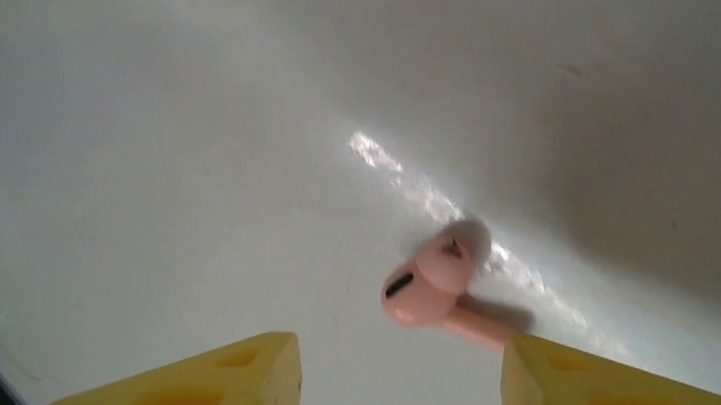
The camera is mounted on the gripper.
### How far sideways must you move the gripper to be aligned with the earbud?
right 0.4 cm

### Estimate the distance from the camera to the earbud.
11.6 cm

